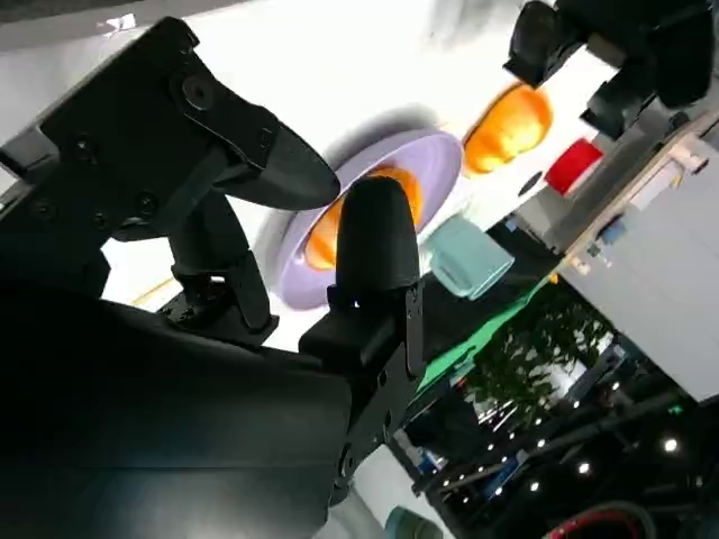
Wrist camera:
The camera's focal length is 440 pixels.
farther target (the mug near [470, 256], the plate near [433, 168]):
mug
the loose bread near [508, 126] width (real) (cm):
5.3
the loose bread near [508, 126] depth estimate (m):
0.393
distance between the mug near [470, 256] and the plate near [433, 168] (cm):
20.4
